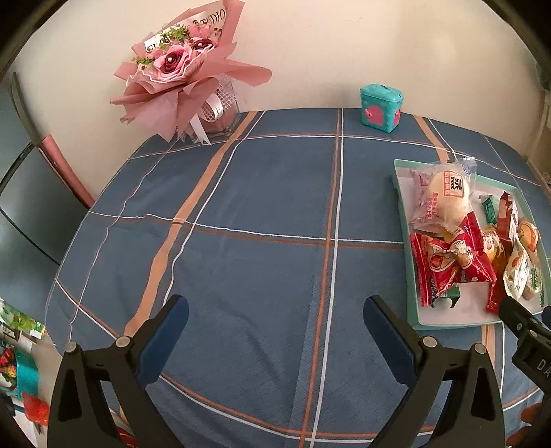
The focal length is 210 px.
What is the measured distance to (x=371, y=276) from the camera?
209 mm

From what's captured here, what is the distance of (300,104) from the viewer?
458mm

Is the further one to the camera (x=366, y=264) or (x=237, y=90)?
(x=237, y=90)

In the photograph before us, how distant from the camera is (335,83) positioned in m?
0.392

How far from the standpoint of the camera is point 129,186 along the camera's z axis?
42.0 centimetres

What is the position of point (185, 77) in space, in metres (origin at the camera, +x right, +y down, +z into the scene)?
(-0.148, -0.266, 0.256)

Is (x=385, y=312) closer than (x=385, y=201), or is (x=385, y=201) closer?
(x=385, y=312)

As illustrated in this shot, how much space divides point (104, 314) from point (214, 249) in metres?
0.217

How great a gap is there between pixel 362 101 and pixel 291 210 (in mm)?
290

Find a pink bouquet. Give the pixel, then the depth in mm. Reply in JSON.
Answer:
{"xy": [183, 69], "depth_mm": 237}

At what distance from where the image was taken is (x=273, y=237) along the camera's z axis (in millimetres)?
260

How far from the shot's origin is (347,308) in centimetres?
19.6

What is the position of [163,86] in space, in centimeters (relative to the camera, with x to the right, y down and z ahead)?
(-18.3, -24.8, 24.9)

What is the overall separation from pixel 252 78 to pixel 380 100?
0.788 ft

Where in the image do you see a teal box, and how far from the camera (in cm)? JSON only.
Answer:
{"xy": [381, 107], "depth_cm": 31.4}

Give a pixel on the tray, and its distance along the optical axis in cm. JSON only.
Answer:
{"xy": [410, 300], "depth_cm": 17.5}

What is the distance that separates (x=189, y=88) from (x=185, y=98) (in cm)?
6.4

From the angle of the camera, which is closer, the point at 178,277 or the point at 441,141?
the point at 178,277

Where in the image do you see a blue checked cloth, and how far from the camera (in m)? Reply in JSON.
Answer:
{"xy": [262, 214], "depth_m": 0.285}

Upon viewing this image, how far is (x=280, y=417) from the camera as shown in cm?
14.4

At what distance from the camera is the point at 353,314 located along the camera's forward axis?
0.626ft
